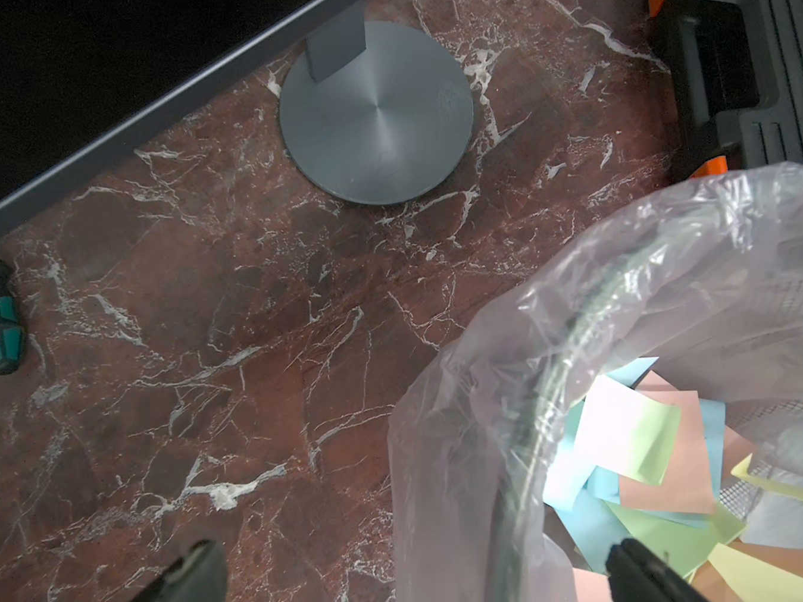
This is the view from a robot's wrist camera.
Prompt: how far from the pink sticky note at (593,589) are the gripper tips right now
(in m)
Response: ~0.205 metres

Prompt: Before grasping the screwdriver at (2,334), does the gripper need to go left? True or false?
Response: True

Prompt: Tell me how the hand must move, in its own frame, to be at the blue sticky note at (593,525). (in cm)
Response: 11.9 centimetres to the right; 14.4 centimetres down; 12.1 centimetres forward

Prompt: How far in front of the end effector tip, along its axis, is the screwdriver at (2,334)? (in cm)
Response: ~24.0 centimetres

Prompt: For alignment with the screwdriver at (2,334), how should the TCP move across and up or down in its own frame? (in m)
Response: 0.353 metres to the left; 0.070 metres down

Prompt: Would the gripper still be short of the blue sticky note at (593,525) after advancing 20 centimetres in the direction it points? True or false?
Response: False

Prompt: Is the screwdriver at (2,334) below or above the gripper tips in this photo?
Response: Above

